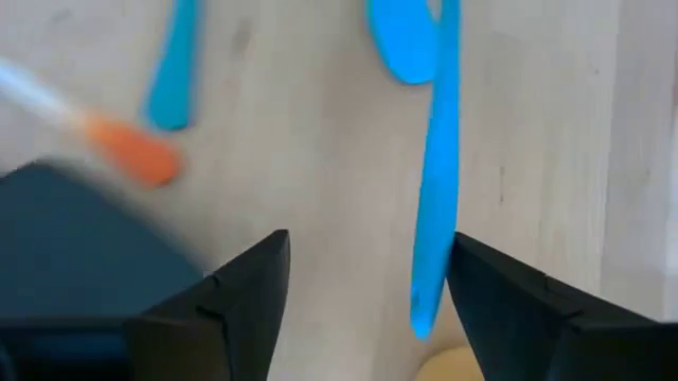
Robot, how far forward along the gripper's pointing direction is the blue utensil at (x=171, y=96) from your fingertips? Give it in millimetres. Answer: 88
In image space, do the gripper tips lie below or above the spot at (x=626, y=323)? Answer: above
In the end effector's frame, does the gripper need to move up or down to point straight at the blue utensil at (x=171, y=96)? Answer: up
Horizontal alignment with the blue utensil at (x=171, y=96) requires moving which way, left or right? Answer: left
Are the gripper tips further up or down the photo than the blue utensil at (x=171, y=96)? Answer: down
